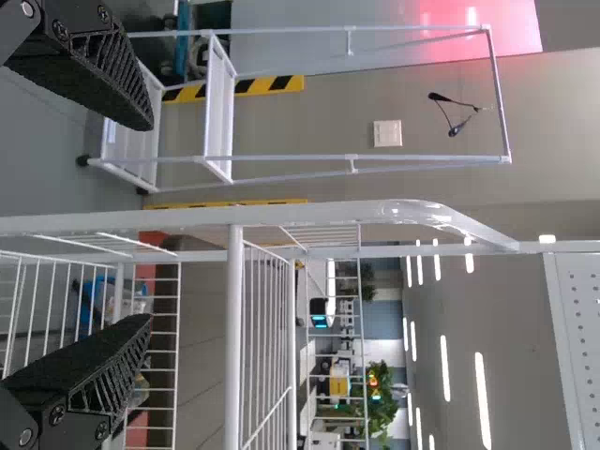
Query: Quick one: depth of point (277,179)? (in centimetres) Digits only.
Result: 154.9
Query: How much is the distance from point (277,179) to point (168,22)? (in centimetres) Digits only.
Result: 124.3
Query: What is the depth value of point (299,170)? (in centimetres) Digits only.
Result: 163.9
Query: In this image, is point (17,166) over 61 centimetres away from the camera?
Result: yes
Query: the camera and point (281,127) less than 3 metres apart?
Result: yes
